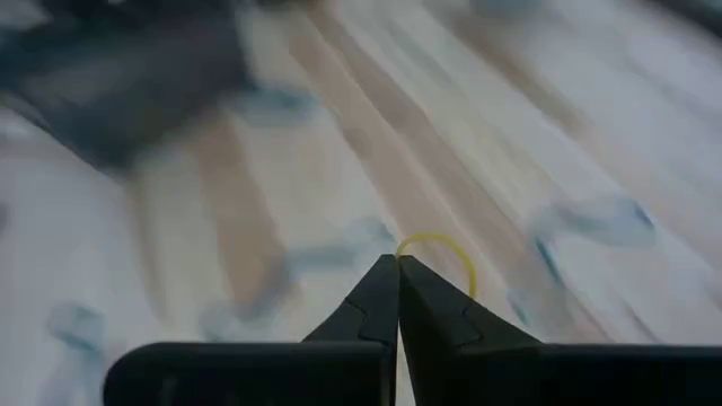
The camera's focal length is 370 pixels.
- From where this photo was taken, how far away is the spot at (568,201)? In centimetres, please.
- 28.6 cm.
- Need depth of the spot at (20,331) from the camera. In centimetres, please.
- 25.3 cm.
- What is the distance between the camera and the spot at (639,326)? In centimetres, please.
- 23.3 cm.
